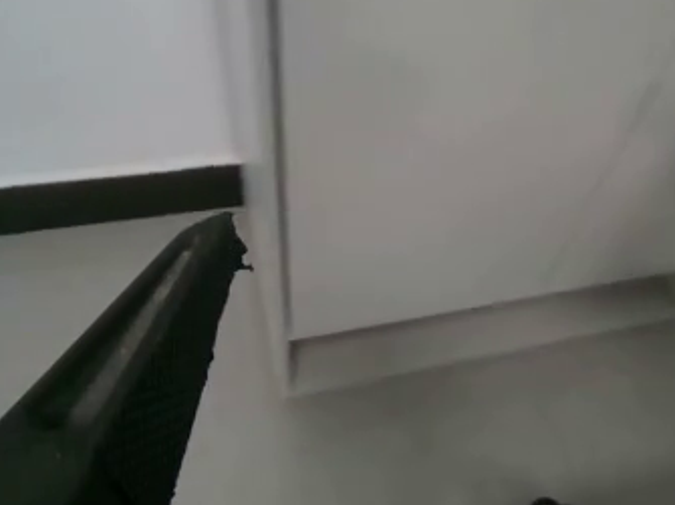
<question>the depth at the surface at (x=476, y=465) (inches)?</question>
<answer>around 22.3 inches</answer>
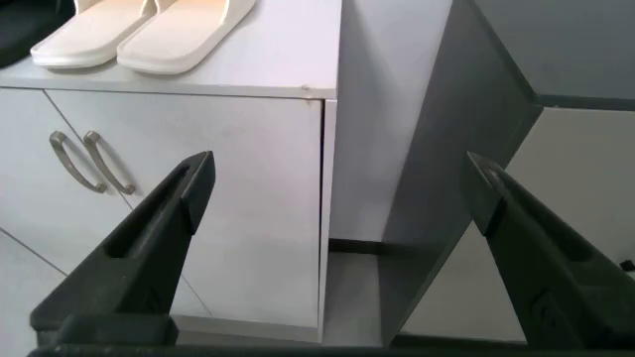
<question>the depth at the surface at (x=383, y=332) (inches)?</question>
<answer>around 33.4 inches</answer>
